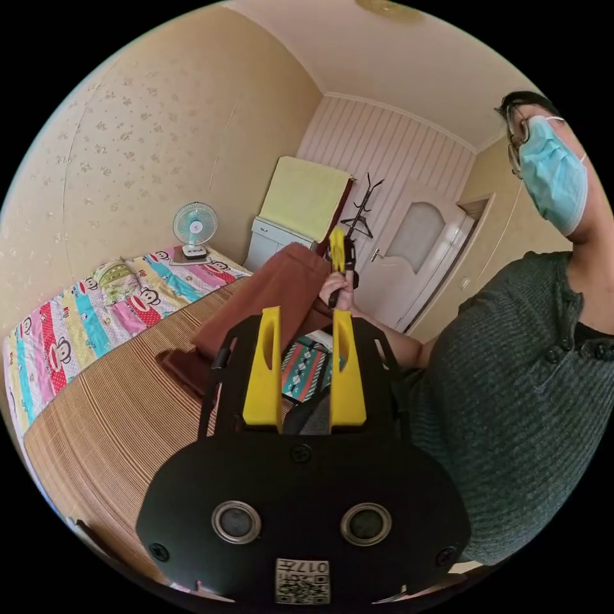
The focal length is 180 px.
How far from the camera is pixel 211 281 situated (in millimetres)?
1556

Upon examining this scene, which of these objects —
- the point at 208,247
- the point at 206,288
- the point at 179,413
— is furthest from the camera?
the point at 208,247

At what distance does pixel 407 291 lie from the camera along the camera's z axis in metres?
3.296

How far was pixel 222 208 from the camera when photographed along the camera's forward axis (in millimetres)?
2189

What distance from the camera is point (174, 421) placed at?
628 mm

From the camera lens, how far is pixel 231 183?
6.678 ft

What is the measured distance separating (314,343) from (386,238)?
9.454 ft

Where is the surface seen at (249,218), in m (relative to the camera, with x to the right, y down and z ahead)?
(-1.110, -1.692, 2.841)

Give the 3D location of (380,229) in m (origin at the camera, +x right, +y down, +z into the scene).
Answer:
(1.311, -1.585, 3.028)

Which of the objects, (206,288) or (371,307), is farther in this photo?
(371,307)

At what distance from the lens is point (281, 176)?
104.90 inches

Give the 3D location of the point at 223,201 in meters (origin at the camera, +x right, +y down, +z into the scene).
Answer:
(-1.261, -1.610, 2.110)

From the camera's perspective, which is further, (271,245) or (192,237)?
(271,245)

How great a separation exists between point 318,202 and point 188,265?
226.7cm

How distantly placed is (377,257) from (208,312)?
3053 millimetres

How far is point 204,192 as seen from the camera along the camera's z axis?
1.739 metres

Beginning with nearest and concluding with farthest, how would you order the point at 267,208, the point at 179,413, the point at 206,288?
the point at 179,413 < the point at 206,288 < the point at 267,208

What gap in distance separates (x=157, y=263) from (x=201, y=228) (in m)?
0.611

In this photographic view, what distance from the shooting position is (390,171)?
8.338 feet

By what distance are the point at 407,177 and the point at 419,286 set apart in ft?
7.044

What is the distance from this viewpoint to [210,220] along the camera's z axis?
1623 mm

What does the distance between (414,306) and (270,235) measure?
311.4 centimetres

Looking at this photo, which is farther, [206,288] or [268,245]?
[268,245]
